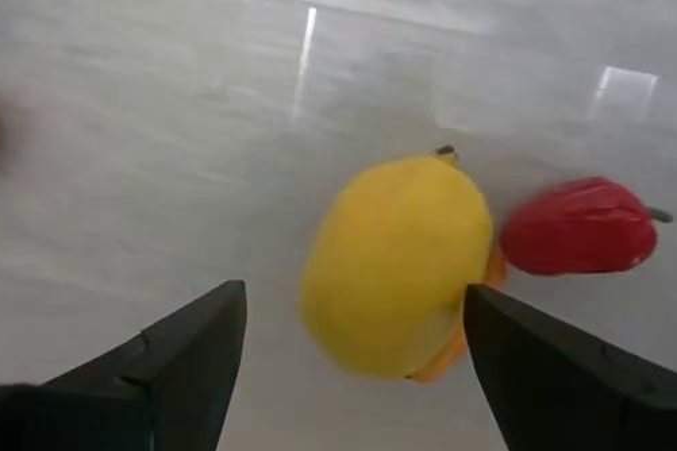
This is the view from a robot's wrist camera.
Q1. aim check on the red berry @ x=577, y=230, tolerance 4cm
A1. No.

Q2. How far does the yellow lemon-like fruit @ x=395, y=269 sit to either side of the jaws? Round it.
A2. Right: 1cm.

Q3. If the gripper moves 6cm in the direction it points, is it still short of the red berry @ x=577, y=230, or not?
A3. No.

